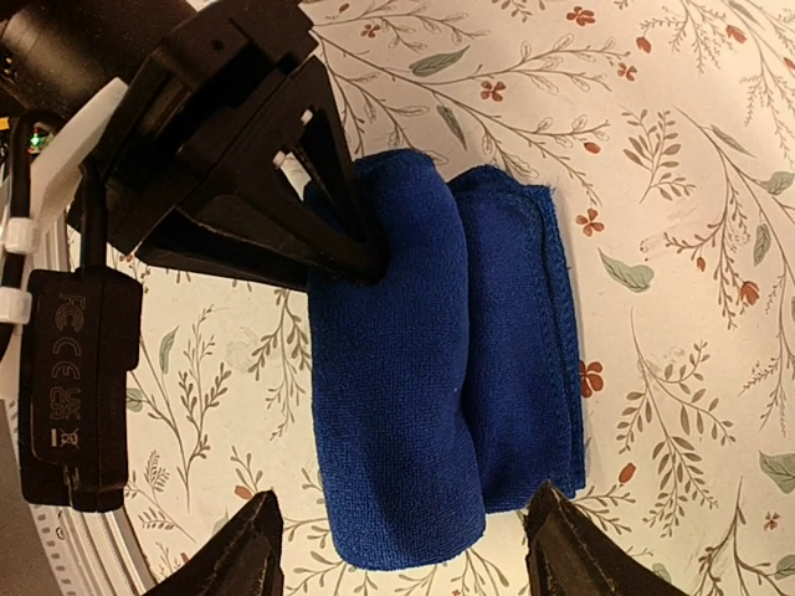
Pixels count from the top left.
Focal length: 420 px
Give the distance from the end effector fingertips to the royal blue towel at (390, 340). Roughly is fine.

approx 6 centimetres

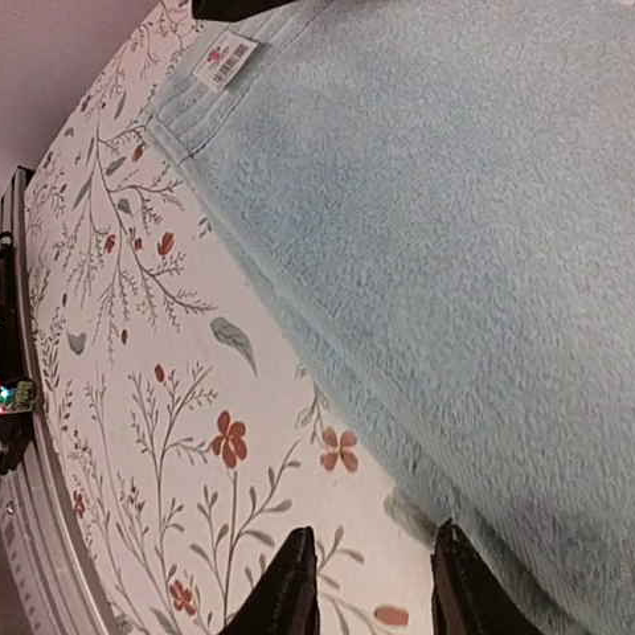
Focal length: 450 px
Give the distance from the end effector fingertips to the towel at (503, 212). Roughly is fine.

approx 9 centimetres

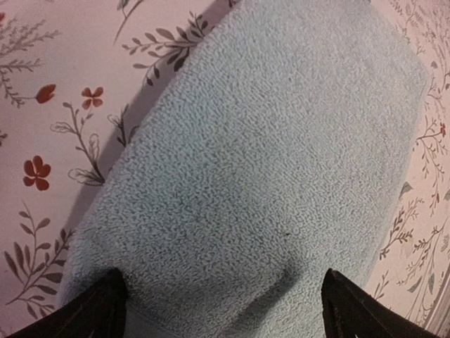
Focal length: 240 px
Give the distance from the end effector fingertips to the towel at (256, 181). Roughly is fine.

approx 5 centimetres

